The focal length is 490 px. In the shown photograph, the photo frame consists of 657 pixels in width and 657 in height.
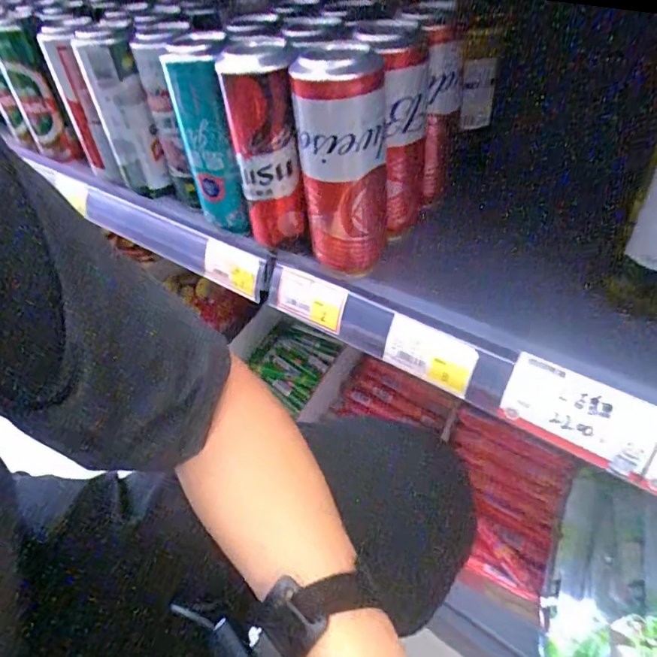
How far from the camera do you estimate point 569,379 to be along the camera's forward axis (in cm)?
31.0

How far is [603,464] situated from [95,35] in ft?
1.758

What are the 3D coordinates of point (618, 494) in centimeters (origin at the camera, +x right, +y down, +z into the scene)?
(32.5, 18.6, 54.5)

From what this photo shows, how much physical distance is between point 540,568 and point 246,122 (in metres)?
0.578

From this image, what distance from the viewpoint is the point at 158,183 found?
1.689 ft

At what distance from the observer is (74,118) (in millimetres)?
531

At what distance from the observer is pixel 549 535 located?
60.3cm

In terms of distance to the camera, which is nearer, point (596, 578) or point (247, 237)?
point (247, 237)

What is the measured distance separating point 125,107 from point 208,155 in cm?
13.4

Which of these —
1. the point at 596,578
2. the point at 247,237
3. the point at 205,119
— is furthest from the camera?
the point at 596,578

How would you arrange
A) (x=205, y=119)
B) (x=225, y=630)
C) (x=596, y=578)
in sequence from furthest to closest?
1. (x=596, y=578)
2. (x=205, y=119)
3. (x=225, y=630)

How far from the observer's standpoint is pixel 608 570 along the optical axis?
19.32 inches

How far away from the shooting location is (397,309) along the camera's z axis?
383 millimetres

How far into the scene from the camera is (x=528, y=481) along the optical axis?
2.073 feet

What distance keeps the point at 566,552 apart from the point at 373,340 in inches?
13.87

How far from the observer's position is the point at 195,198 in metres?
0.489

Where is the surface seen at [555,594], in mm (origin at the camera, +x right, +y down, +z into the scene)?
(236, 278, 507)

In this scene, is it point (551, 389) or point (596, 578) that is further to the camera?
point (596, 578)

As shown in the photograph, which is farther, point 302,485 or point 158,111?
point 158,111

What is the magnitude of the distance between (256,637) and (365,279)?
0.257m

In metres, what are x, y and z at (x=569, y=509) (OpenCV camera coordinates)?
(0.282, 0.212, 0.570)

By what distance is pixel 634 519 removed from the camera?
1.707ft
